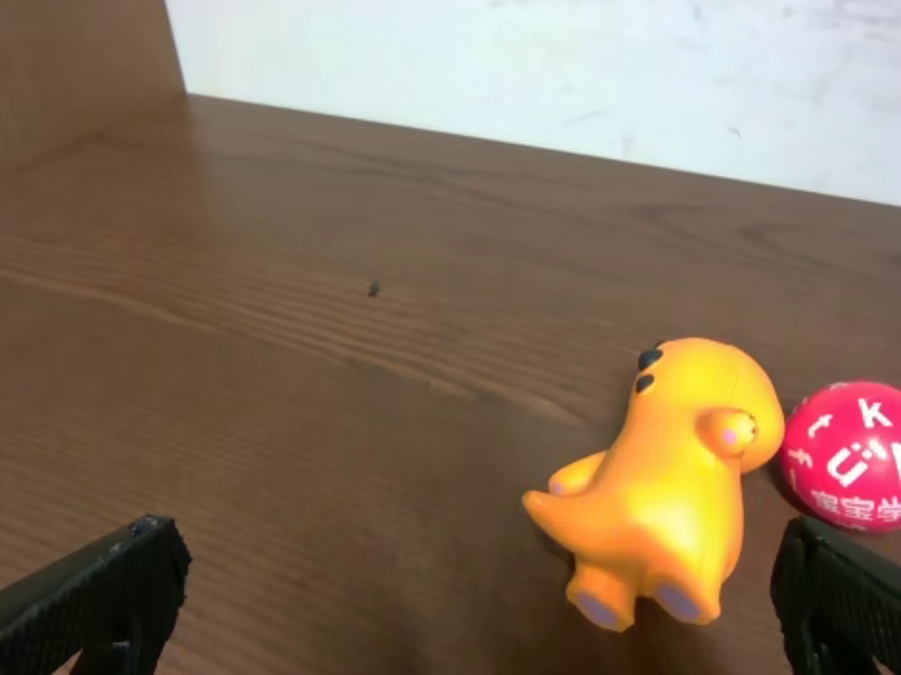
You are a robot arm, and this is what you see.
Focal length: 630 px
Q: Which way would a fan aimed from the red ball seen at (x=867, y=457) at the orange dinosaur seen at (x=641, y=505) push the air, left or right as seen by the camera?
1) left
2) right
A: 1)
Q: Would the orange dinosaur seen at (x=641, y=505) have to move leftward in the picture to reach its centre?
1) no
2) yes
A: 2)
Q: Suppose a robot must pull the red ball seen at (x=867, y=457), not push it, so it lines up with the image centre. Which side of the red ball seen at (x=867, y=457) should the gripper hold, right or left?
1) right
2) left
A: 2)
